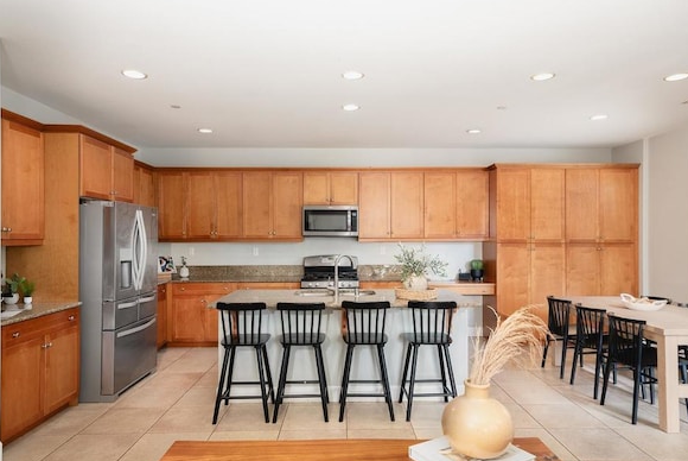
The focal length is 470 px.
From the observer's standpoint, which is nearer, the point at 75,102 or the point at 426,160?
the point at 75,102

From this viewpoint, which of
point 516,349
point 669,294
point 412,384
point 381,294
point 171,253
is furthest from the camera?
point 171,253

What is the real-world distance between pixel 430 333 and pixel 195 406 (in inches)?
79.2

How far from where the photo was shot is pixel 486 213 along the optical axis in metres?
6.18

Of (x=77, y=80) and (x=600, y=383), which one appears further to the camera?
(x=600, y=383)

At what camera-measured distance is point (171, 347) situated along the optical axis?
232 inches

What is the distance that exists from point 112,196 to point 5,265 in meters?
1.00

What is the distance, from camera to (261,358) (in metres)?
3.57

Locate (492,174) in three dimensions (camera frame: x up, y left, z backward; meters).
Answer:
(0.73, -1.94, -6.07)

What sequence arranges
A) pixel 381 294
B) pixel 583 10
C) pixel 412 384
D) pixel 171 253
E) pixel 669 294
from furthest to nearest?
1. pixel 171 253
2. pixel 669 294
3. pixel 381 294
4. pixel 412 384
5. pixel 583 10

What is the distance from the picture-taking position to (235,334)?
377cm

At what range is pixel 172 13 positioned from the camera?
259 cm

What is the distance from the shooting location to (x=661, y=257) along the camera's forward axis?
5515mm

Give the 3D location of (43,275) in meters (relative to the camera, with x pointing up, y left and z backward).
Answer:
(-0.37, 2.47, -3.89)

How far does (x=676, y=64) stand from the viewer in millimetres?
3274

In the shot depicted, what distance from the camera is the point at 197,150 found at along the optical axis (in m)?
6.46

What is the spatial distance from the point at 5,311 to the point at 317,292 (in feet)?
7.63

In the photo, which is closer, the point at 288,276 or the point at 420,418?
the point at 420,418

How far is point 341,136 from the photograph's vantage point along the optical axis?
18.6 feet

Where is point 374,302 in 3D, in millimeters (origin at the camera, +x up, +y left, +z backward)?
(-537, -228, -3493)

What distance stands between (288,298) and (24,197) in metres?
2.15

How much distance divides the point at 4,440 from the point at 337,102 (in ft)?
11.5

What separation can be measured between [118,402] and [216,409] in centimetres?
107
